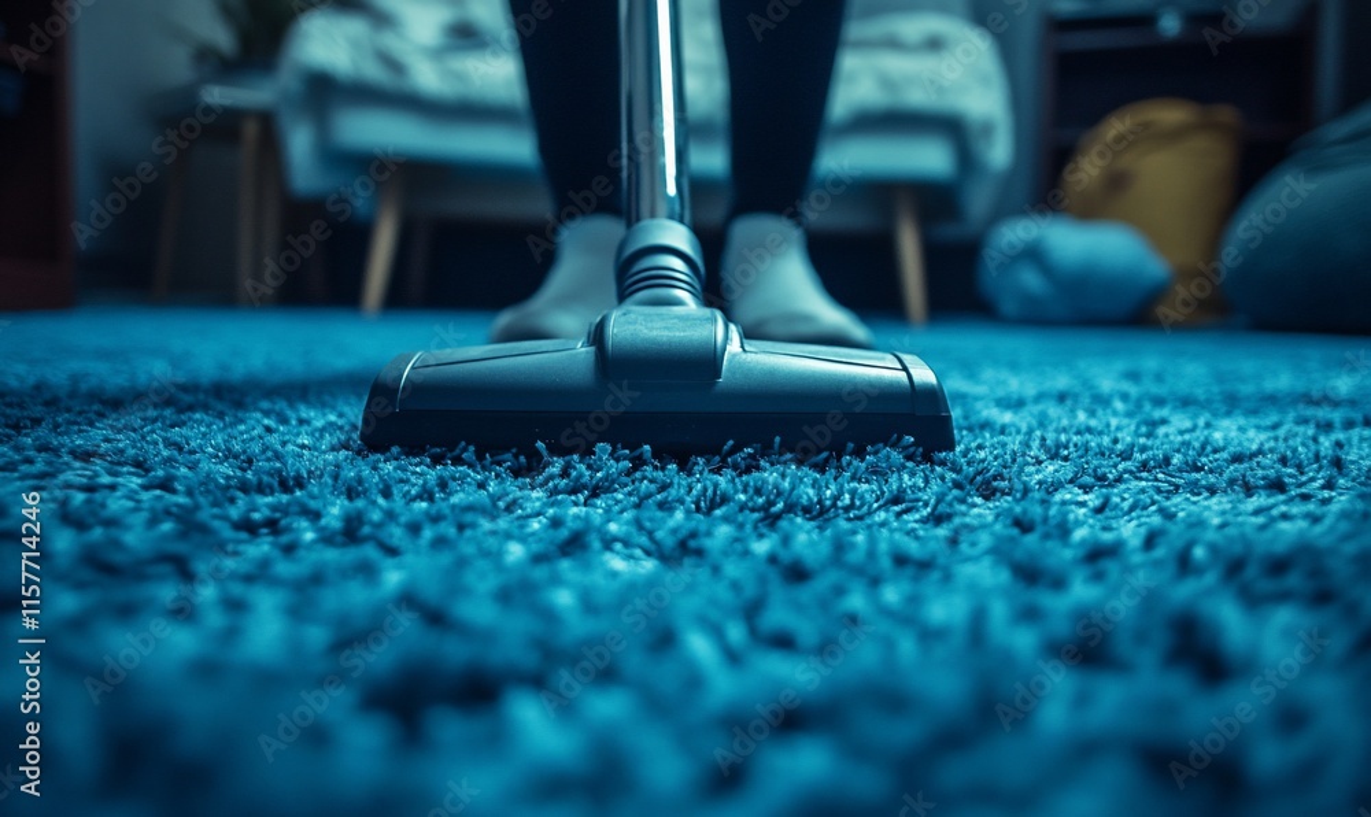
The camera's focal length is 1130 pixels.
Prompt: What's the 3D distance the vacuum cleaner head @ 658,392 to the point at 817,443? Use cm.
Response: 7.9 cm

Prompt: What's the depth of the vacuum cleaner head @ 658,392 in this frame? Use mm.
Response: 529 mm

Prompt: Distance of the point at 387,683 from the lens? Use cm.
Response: 42.6 cm

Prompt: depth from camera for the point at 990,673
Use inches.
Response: 16.9 in

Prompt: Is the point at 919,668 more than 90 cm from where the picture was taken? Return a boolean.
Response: False

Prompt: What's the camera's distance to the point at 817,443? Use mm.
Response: 536 mm

